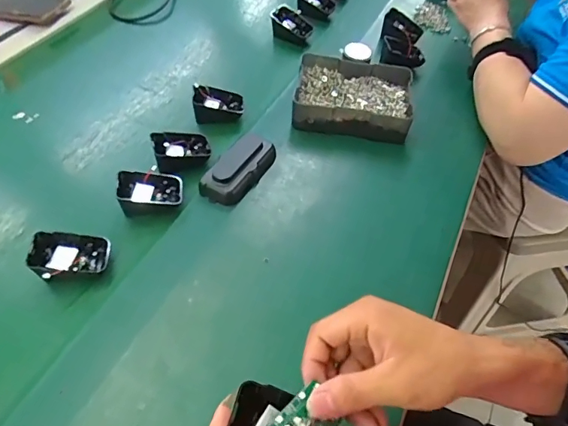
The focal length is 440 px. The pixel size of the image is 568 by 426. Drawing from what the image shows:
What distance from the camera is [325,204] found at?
21.12 inches

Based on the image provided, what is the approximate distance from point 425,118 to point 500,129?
0.101 metres

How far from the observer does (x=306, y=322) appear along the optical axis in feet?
1.526

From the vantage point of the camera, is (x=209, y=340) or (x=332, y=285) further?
(x=332, y=285)

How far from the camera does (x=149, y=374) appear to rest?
40.2 centimetres

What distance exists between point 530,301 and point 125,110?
1151 millimetres

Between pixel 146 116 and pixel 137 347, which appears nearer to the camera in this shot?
pixel 137 347

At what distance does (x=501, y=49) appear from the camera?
61.2 centimetres

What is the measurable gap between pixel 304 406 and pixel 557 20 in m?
0.635

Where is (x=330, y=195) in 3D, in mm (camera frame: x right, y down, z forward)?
(58, -21, 545)

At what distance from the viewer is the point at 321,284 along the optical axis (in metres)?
0.490

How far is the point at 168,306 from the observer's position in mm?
446

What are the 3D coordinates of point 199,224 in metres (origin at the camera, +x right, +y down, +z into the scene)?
(-0.094, 0.013, 0.504)

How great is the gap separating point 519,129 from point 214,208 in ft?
1.356

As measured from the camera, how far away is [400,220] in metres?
0.525

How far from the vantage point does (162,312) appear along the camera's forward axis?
0.440m

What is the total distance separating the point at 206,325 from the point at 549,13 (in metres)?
0.640

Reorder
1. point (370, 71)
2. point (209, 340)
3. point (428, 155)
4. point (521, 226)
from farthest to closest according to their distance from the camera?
point (521, 226) > point (370, 71) > point (428, 155) > point (209, 340)

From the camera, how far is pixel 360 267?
502mm

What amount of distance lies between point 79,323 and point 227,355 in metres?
0.148

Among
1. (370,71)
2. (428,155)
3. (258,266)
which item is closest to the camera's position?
(258,266)

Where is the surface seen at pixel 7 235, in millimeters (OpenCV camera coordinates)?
(-303, 25, 509)

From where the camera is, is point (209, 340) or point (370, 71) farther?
point (370, 71)
